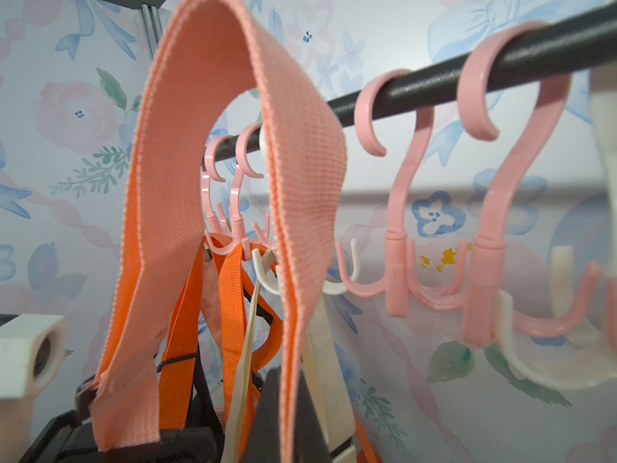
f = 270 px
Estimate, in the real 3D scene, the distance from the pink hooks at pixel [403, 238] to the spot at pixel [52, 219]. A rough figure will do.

around 0.68 metres

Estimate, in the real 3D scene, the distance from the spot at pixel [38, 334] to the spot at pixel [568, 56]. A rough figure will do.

around 0.23 metres

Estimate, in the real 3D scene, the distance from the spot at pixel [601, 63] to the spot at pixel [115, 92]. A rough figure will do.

around 0.77 metres

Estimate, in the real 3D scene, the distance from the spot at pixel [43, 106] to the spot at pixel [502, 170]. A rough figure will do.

around 0.74 metres

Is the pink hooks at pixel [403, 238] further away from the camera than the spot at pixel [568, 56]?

yes

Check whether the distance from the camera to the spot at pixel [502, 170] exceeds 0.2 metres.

no

